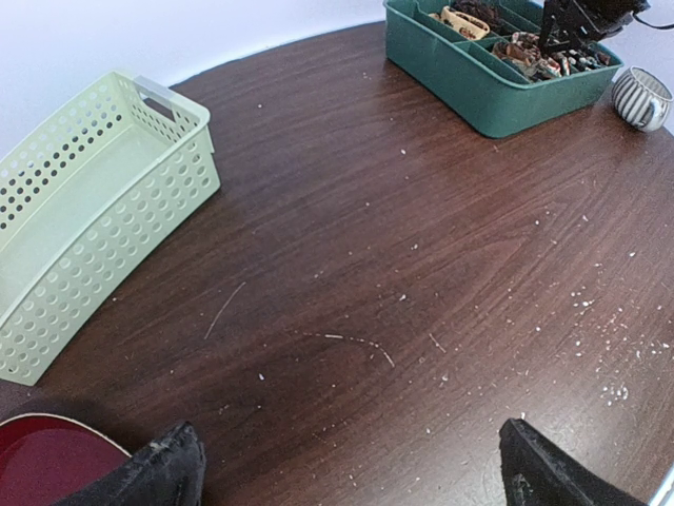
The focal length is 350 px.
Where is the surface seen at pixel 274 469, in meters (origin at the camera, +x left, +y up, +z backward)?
(0.049, -0.139, -0.208)

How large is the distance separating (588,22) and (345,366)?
396 mm

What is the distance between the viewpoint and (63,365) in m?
0.231

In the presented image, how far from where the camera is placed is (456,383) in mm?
239

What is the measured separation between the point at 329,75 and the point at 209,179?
9.02 inches

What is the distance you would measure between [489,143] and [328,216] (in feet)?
0.671

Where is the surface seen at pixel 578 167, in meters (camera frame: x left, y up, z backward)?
(-0.277, 0.114, -0.351)

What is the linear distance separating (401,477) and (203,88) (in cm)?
48.2

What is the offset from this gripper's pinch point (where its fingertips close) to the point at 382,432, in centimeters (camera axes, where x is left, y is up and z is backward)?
(-2.3, -6.4, -12.9)

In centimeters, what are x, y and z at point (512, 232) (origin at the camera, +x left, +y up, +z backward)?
(-15.2, 2.8, -30.2)

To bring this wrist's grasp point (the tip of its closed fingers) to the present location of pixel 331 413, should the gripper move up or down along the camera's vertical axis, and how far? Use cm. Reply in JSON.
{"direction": "down", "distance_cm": 5.1}

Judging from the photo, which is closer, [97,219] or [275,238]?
[97,219]

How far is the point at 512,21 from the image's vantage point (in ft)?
1.443

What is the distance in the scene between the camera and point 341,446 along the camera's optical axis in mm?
217

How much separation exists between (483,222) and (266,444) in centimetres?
25.7

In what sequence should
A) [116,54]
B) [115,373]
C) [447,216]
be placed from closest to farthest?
[115,373]
[447,216]
[116,54]

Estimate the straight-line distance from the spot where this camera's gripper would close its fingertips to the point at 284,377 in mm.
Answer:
155

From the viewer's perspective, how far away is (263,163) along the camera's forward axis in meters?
0.335

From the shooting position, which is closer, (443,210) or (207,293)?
(207,293)

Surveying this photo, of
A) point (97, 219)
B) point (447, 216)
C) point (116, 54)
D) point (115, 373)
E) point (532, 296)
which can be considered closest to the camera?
point (97, 219)

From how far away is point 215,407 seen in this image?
8.93 inches

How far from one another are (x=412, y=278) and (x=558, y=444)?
0.179 m

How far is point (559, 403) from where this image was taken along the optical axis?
8.97 inches

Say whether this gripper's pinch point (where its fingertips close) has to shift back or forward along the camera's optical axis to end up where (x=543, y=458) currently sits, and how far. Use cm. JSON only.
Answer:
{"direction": "back", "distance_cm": 2.5}

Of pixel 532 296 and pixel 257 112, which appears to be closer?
pixel 532 296

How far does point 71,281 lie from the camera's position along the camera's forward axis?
8.38 inches

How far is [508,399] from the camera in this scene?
0.760ft
